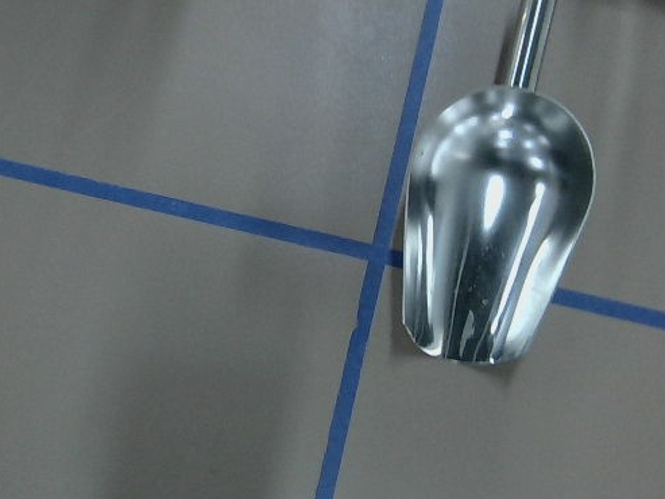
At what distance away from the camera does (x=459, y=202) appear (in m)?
0.33

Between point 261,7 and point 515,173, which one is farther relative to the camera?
point 261,7

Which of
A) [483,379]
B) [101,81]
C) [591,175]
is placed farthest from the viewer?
[101,81]

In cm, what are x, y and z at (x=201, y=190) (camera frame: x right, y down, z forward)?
(-7.6, -3.4, 36.2)

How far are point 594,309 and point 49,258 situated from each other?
1.023 ft

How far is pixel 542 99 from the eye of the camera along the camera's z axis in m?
0.32

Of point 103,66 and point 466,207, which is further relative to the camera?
point 103,66

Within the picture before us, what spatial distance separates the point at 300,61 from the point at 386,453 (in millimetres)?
233

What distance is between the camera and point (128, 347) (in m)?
0.35

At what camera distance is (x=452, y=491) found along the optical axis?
339 millimetres

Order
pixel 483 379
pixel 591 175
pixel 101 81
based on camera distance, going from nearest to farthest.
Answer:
1. pixel 591 175
2. pixel 483 379
3. pixel 101 81

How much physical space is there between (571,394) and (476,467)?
0.07 m

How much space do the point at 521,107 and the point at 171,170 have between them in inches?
7.76

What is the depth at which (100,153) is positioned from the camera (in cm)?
36.5

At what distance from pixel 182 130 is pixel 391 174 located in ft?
0.41

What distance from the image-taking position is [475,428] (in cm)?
34.5

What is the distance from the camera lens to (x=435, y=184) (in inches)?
13.20

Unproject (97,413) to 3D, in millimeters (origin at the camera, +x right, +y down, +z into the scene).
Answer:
(-130, 91, 341)

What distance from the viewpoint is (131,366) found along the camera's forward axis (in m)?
0.35

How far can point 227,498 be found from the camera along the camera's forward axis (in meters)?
0.34

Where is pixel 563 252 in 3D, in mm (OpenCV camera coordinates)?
(122, 2, 332)

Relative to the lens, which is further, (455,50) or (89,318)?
(455,50)

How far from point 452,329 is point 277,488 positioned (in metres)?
0.13
